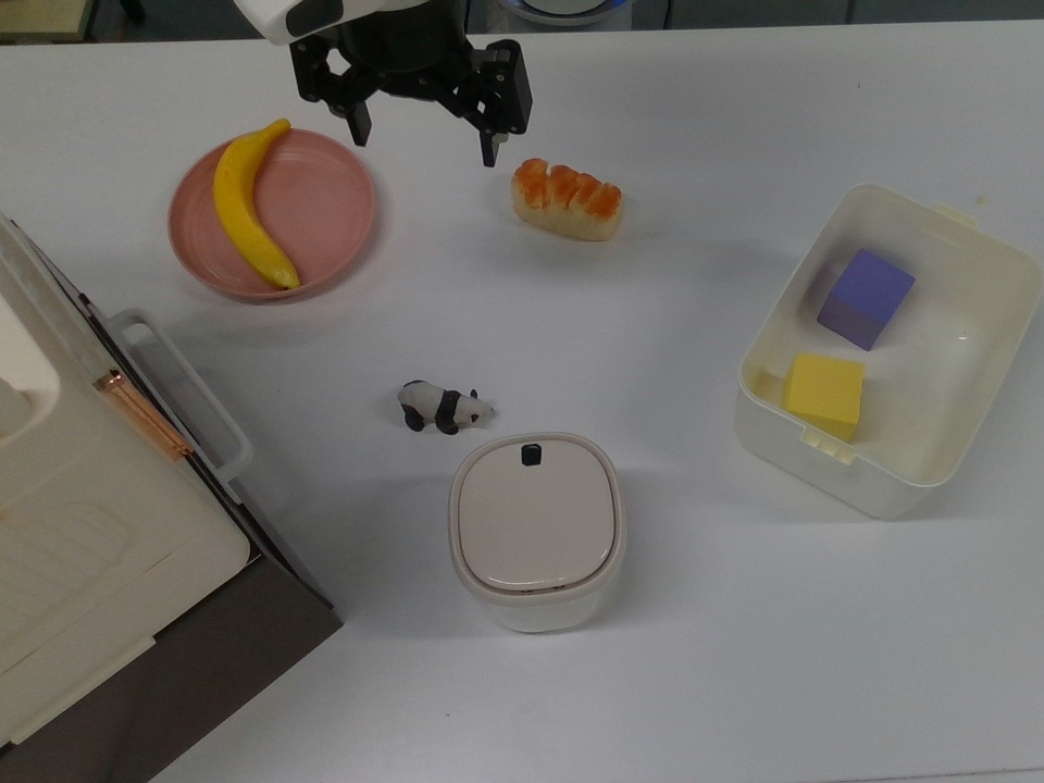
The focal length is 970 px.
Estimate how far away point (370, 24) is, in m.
0.544
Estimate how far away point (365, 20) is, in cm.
54.1
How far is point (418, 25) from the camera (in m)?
0.550
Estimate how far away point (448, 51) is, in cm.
58.5
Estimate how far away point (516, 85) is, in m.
0.623
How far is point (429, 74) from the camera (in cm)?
60.9
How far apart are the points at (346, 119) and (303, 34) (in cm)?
8.1
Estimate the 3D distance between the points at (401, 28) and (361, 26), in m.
0.023
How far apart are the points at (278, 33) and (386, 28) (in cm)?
6.4
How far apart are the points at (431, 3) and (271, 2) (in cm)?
9.0
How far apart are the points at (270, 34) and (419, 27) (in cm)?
8.7
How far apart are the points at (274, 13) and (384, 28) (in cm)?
6.9
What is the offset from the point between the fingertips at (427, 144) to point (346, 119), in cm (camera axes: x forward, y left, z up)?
-2.2, 5.2, 1.2
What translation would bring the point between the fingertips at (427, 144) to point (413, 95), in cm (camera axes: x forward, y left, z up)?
-6.4, -0.5, 1.6
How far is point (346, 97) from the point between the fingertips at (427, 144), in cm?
7.0
